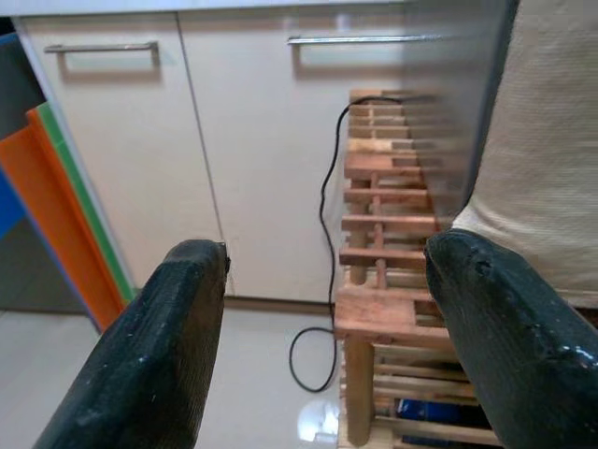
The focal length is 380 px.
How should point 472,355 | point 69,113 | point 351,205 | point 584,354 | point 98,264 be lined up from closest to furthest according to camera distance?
point 584,354 → point 472,355 → point 351,205 → point 69,113 → point 98,264

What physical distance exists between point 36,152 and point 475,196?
841 millimetres

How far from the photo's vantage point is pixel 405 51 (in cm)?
55.1

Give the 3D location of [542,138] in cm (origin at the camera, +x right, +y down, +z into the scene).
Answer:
(10.7, -3.6, 16.6)

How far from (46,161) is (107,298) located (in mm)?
378

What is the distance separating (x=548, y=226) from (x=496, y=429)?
144mm

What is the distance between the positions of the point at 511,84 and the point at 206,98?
1.997ft

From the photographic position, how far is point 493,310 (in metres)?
0.07

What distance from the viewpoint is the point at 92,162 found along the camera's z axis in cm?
81.1

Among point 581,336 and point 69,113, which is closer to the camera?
point 581,336

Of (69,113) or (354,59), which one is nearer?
(354,59)

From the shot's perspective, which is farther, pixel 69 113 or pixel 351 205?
pixel 69 113

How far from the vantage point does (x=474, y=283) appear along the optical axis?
7.7 centimetres

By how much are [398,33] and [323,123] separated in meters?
0.19

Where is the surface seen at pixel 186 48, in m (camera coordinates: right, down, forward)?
(-0.193, -0.294, 0.644)

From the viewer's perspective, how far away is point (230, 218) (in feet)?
2.79

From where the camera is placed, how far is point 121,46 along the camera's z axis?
65.0 cm

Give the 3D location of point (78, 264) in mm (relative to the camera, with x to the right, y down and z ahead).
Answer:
(-516, 102, 879)

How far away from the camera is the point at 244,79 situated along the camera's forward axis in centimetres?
66.0

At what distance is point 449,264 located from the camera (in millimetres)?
88

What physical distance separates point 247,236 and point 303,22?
0.46m

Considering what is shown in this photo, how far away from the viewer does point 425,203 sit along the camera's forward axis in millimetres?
355

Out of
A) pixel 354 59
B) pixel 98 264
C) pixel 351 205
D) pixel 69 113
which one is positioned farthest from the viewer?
pixel 98 264
